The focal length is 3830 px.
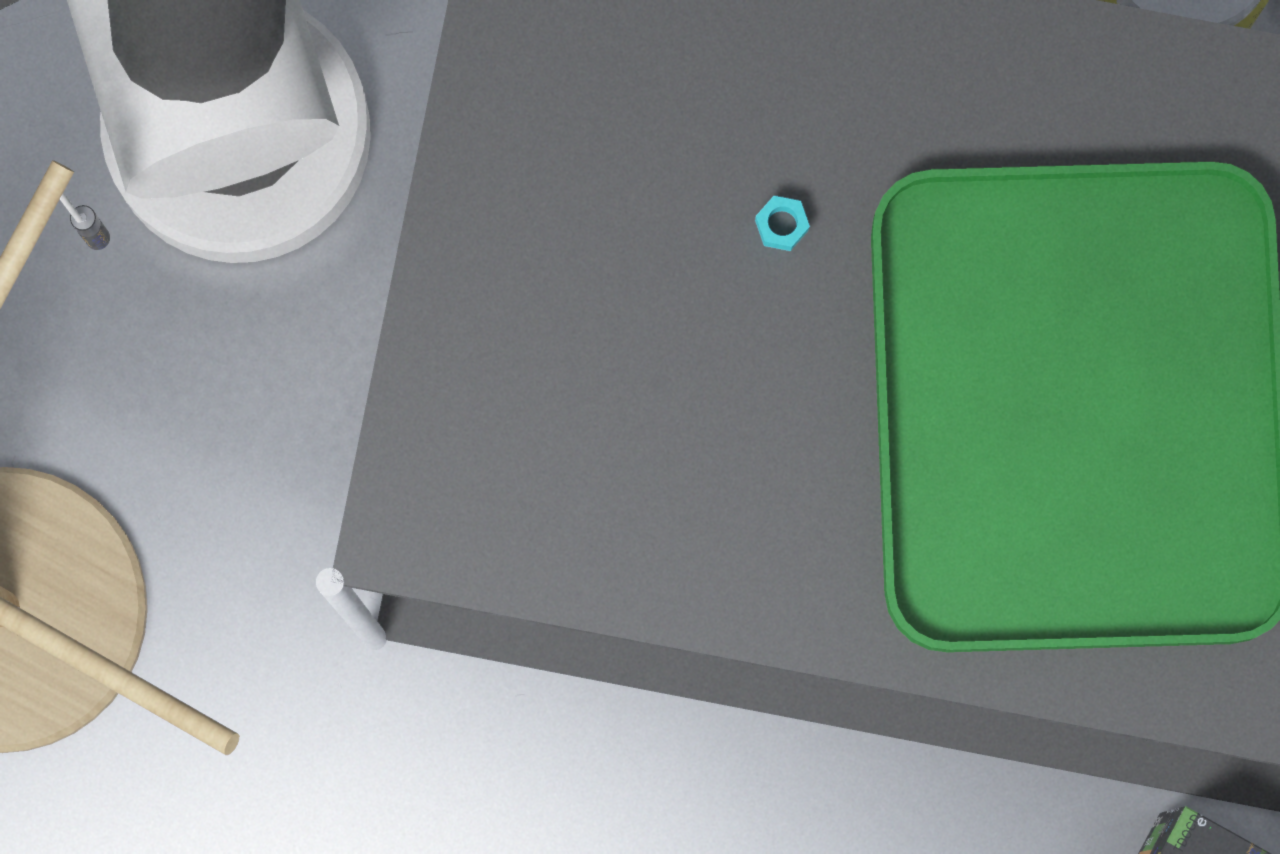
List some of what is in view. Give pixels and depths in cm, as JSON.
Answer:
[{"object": "battery", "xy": [91, 228], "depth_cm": 155.0}, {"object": "nut", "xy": [786, 207], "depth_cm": 156.2}]

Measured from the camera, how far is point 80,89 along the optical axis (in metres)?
1.862

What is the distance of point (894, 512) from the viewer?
5.089 ft

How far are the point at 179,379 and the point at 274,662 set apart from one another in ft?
0.473

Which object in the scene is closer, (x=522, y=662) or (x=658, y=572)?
(x=658, y=572)

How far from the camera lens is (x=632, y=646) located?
5.962 ft

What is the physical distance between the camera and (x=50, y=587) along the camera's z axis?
1.815 metres

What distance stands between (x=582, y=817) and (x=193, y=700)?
0.193 meters

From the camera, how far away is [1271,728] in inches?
60.73

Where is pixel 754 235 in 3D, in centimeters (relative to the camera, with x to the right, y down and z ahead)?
(4.7, -7.8, 157.0)

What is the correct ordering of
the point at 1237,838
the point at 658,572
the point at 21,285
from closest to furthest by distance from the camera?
the point at 658,572, the point at 1237,838, the point at 21,285

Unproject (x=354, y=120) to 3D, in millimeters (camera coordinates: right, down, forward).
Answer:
(-136, -146, 1824)

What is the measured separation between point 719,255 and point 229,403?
0.361 metres

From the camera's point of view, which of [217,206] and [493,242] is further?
[217,206]

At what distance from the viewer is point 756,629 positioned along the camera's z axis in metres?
1.548

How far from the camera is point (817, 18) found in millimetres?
1582

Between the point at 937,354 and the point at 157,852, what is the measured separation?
1.602 ft

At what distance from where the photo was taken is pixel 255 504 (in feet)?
6.019
